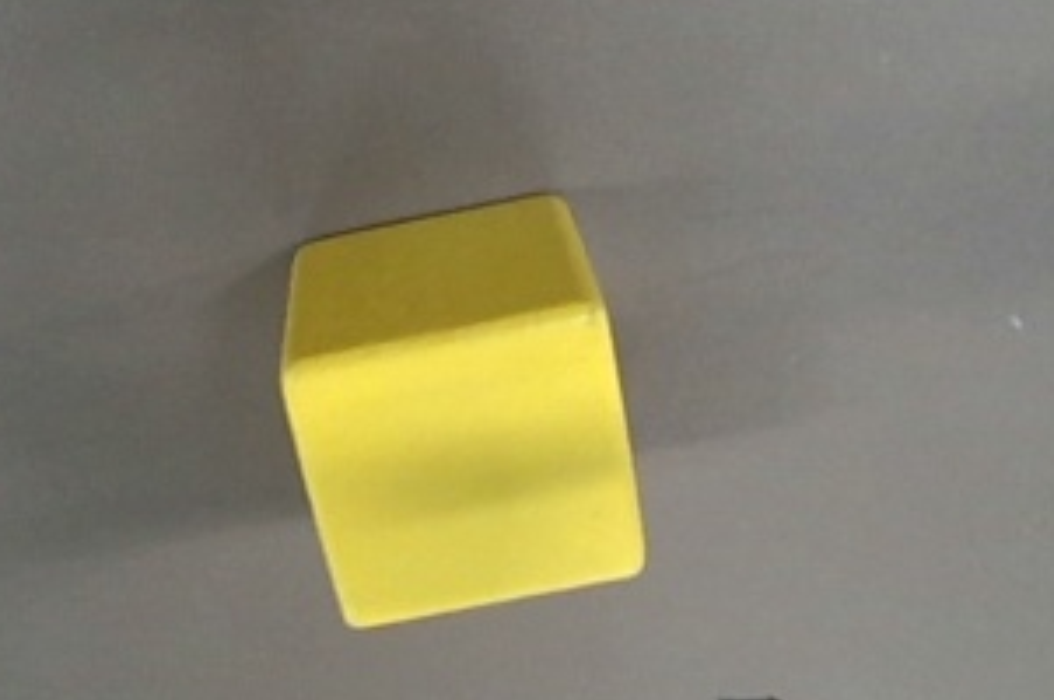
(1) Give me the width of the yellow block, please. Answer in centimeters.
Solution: 5 centimetres
